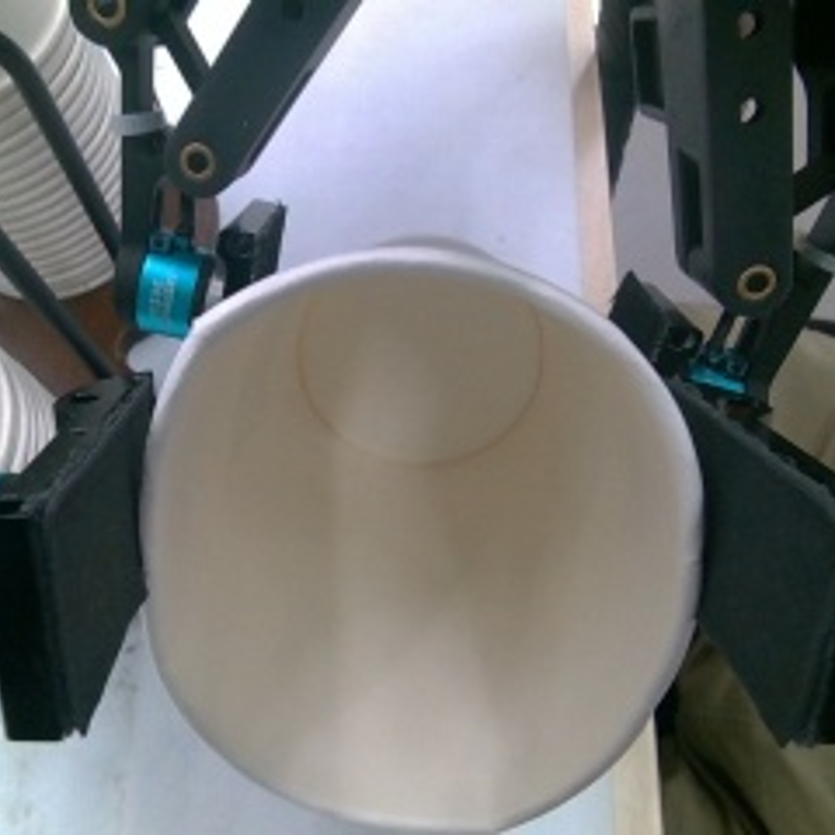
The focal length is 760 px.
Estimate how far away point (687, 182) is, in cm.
11.0
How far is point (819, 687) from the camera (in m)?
0.068
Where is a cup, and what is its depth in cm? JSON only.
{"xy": [422, 492], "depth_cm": 14.6}
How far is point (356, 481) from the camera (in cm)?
14.4
